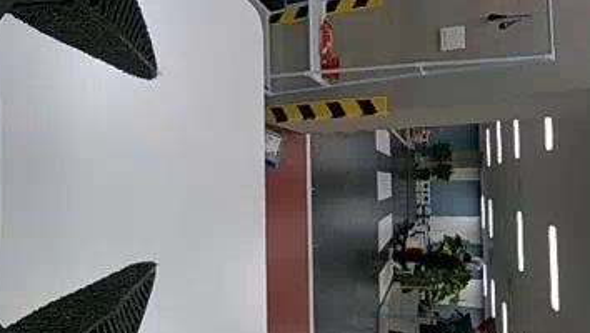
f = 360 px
Depth to point (415, 37), please. [m] Around 2.03 m.
How far back is point (239, 75) relative to point (189, 188), as seen by the camera, in m? Around 0.11 m.
Compare the depth of point (430, 124) and point (132, 243). Which is farther? Point (430, 124).
Which is at less depth: point (382, 44) or point (502, 322)? Point (382, 44).
Distance, point (502, 322) to point (415, 37), in m? Around 7.88 m.
Give me the direct distance from point (382, 44) to point (132, 243). [m] Around 2.03 m.
For the log: distance between point (239, 75) and point (430, 124), in m? Around 2.29 m.
